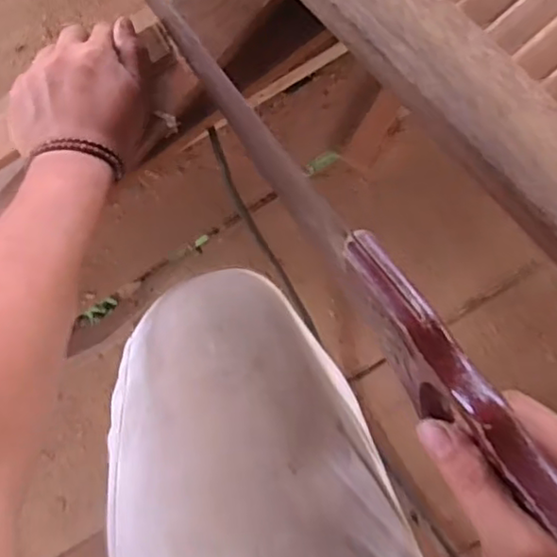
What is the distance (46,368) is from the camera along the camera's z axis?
0.319 m

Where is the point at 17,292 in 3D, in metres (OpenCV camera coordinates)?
(-0.136, 0.008, 0.314)

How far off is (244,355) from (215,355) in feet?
0.059

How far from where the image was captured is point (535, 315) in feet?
2.297

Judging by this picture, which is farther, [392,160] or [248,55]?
[392,160]

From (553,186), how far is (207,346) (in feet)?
0.802

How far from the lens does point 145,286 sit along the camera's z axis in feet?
2.085

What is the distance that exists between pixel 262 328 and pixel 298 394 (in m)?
0.044

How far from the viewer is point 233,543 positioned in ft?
1.234

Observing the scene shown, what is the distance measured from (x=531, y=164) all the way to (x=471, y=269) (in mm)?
220

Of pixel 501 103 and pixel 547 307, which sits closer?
pixel 501 103

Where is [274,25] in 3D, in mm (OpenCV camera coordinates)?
(-3, -193, 468)

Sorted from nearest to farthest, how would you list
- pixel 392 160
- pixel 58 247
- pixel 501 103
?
1. pixel 58 247
2. pixel 501 103
3. pixel 392 160

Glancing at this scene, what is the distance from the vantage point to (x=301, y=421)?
407 mm

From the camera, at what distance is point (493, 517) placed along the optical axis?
33.4cm

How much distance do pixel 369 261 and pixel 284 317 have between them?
114mm

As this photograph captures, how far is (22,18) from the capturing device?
59.8cm

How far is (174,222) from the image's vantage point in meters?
0.656

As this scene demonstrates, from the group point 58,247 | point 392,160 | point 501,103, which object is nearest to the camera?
point 58,247

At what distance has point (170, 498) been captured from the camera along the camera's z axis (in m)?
0.387

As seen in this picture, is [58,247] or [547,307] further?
[547,307]

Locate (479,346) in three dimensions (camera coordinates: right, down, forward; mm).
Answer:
(183, 57, 681)

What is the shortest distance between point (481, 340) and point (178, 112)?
15.02 inches
